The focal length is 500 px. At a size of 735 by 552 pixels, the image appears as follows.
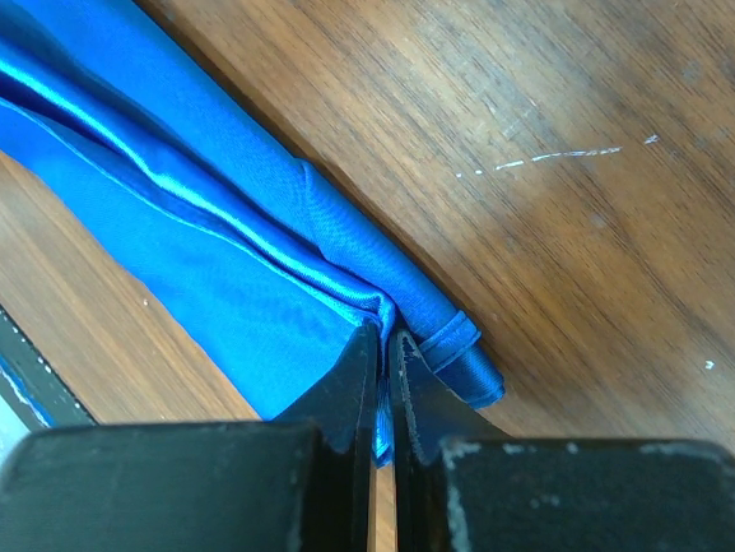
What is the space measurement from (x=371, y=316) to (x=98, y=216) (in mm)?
119

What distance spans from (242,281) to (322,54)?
0.076 meters

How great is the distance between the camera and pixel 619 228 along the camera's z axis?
10.7 centimetres

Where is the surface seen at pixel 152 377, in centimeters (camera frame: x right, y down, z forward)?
(-11.2, 5.3, 26.6)

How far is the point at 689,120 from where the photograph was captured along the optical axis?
9.2 cm

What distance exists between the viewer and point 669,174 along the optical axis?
98 mm

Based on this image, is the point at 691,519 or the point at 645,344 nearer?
the point at 691,519

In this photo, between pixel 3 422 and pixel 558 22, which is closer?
pixel 558 22

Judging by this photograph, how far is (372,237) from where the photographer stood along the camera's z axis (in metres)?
0.139

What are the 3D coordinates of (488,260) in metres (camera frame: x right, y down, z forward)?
(0.031, -0.004, 0.128)

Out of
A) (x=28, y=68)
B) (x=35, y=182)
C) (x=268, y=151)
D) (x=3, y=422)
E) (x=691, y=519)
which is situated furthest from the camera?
(x=3, y=422)

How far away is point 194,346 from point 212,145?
0.354 feet

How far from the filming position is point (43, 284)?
0.291m

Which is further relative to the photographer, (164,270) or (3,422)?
(3,422)

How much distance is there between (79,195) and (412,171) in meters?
0.139

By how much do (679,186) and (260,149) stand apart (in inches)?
4.19

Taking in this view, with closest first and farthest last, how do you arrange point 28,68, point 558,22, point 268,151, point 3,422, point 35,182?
point 558,22 → point 268,151 → point 28,68 → point 35,182 → point 3,422

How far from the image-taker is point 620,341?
0.117 m

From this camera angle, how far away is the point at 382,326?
141 millimetres

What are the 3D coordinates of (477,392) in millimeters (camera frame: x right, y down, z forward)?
(31, 32, 139)

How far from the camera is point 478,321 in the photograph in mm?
138

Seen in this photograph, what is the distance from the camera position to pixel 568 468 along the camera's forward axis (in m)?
0.032
